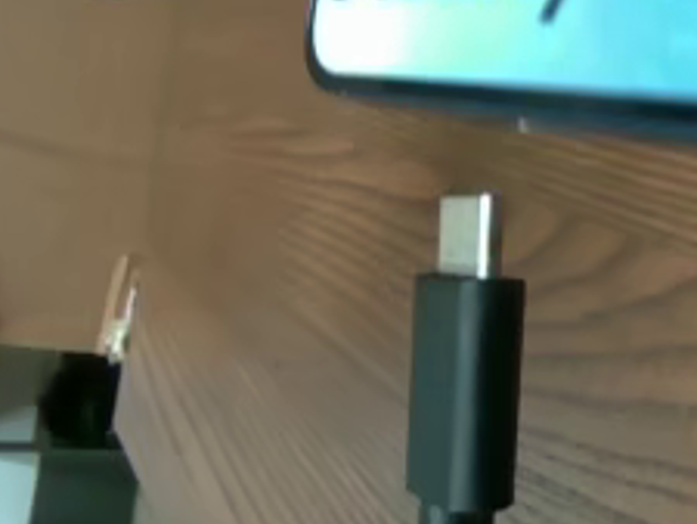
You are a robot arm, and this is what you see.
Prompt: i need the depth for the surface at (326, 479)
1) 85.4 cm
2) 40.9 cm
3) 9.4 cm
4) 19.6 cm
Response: 2

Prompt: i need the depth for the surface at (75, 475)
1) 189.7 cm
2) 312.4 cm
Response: 2

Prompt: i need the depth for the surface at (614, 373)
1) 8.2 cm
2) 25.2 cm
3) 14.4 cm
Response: 2

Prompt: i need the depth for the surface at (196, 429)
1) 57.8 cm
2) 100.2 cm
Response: 1

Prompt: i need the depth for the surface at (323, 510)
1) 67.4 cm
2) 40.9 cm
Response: 2

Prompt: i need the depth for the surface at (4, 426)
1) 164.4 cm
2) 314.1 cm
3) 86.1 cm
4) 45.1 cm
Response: 2

